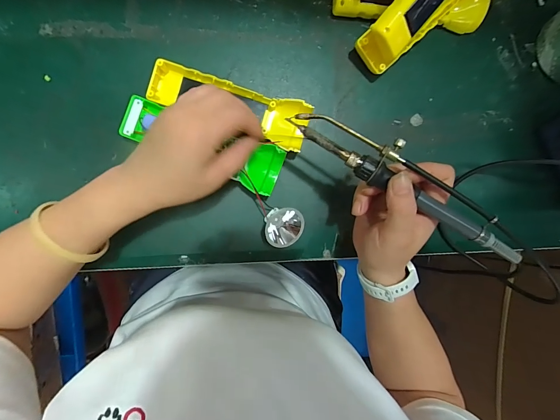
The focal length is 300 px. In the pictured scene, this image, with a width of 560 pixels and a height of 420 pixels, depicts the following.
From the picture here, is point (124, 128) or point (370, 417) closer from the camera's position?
point (370, 417)

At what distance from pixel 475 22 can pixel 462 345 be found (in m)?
0.686

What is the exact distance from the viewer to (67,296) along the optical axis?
50.0cm

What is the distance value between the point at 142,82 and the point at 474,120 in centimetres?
37.4

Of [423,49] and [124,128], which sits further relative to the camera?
[423,49]

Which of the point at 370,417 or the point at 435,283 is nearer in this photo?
the point at 370,417

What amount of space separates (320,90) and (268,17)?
0.307 feet

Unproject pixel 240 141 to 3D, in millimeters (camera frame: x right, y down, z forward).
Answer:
(-34, -59, 264)

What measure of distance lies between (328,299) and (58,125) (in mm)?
418

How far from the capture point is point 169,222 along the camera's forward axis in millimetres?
335

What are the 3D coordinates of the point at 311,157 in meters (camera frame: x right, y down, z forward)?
(0.036, -0.060, 0.344)

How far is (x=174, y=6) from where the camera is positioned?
31.7cm

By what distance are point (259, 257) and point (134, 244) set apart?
13.7 cm

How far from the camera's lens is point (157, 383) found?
7.93 inches

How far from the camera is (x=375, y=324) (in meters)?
0.346

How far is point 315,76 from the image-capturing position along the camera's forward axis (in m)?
0.337

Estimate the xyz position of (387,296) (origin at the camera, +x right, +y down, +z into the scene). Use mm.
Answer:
(105, 84, 296)

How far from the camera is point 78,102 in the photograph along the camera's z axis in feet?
1.023

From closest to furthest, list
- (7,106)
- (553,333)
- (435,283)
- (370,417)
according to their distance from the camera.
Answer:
(370,417), (7,106), (553,333), (435,283)

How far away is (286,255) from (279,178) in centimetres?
8.7

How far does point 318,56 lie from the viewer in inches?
13.23

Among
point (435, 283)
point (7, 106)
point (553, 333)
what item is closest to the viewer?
point (7, 106)

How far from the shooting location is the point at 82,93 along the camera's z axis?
31.2 centimetres
